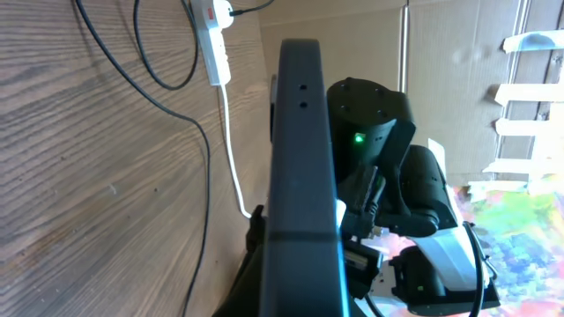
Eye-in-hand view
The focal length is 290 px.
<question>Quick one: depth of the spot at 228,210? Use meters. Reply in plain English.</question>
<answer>That's 0.618 m.</answer>
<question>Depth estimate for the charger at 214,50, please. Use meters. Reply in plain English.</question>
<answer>Close to 0.533 m.</answer>
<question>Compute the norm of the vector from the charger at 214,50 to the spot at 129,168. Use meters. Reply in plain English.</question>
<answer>The distance is about 0.291 m.</answer>
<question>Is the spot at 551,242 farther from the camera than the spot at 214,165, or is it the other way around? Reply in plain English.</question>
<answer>My answer is the spot at 551,242.</answer>
